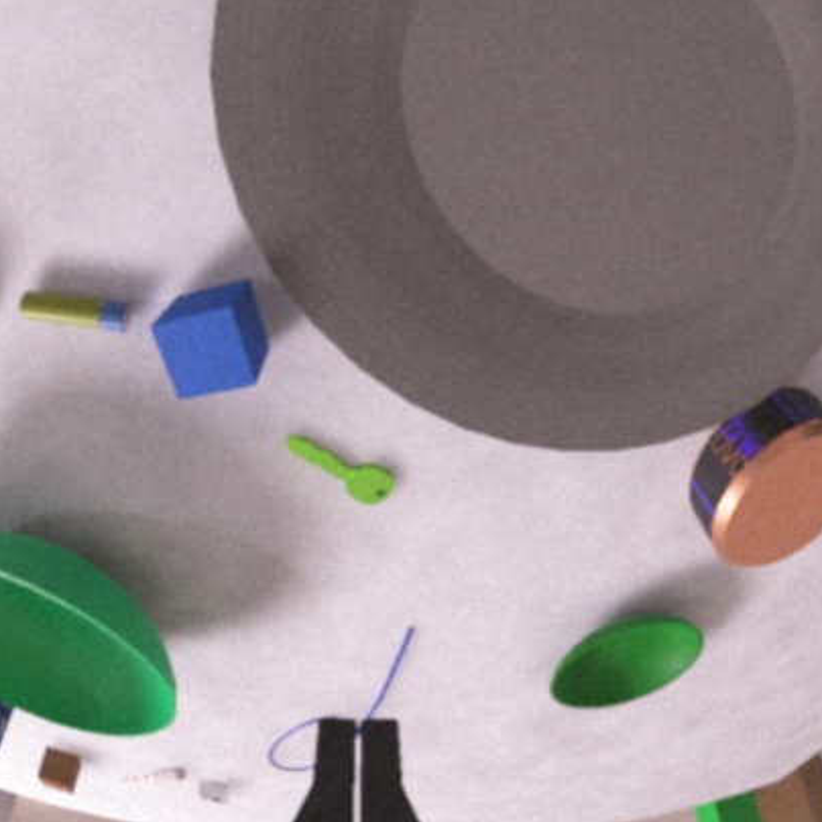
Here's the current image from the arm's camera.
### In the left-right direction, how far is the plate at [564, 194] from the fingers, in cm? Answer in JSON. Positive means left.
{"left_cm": -6.2}

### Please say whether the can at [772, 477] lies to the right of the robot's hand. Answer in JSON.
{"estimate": true}

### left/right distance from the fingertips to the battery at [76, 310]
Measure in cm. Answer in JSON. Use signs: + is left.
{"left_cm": 9.9}

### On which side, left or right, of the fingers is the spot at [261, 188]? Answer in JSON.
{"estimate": "left"}

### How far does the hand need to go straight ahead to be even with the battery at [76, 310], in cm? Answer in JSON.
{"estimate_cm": 7.3}

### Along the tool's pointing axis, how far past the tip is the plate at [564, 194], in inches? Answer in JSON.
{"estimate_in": 2.5}

